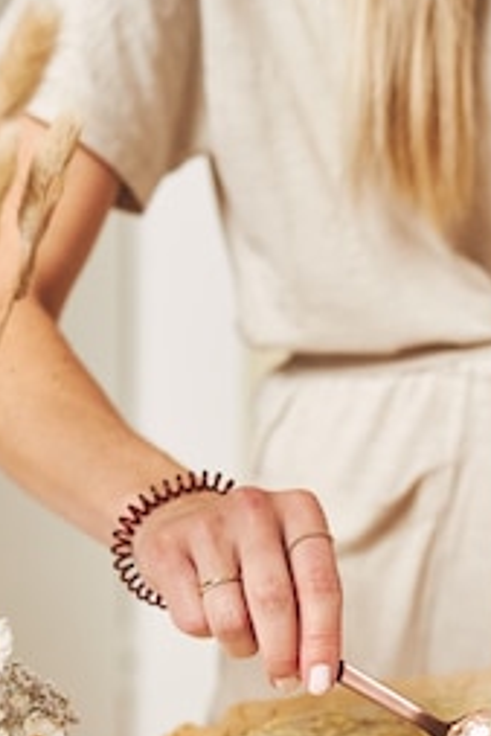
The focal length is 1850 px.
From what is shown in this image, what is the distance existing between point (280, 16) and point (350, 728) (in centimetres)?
68

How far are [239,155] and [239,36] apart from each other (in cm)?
10

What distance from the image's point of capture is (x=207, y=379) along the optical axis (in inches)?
107

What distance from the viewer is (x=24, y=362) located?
1.45 m

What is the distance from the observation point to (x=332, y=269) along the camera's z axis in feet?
5.51

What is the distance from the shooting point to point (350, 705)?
131cm

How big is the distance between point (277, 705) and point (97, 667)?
1589 mm

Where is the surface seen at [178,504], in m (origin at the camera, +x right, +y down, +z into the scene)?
(-0.04, 0.09, 1.20)

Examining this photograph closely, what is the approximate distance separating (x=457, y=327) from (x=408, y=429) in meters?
0.10

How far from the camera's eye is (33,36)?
2.77ft

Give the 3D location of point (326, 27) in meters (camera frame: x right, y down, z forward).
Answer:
(0.07, -0.29, 1.65)

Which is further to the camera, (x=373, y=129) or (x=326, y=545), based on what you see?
(x=373, y=129)

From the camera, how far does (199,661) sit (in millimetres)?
2840

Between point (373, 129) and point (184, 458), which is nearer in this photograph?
point (373, 129)

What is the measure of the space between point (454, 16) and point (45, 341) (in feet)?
1.49

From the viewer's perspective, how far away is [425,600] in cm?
173

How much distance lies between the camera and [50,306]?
156 cm

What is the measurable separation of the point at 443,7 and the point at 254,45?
0.57ft

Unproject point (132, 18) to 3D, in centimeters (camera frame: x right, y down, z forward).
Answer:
(-9, -29, 159)

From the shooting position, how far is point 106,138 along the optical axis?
1.59 m

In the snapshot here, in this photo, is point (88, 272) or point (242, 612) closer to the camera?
point (242, 612)

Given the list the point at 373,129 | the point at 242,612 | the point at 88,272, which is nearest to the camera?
the point at 242,612

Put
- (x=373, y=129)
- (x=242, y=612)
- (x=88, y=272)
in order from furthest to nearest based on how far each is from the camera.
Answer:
(x=88, y=272), (x=373, y=129), (x=242, y=612)
